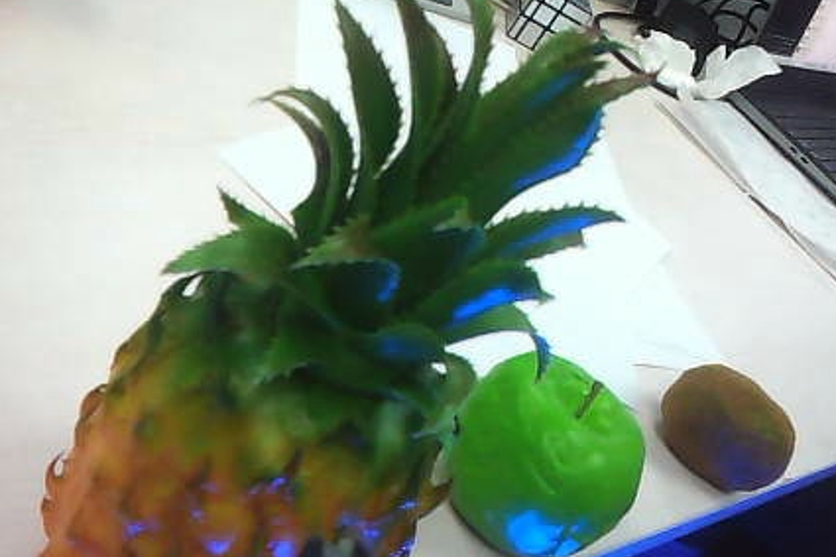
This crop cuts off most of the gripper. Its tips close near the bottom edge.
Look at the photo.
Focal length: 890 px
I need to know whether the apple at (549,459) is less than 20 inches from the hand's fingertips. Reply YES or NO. YES
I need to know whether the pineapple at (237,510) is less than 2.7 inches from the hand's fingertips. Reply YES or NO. NO
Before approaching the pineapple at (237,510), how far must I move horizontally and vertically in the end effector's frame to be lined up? left by 1.4 inches; down by 3.4 inches
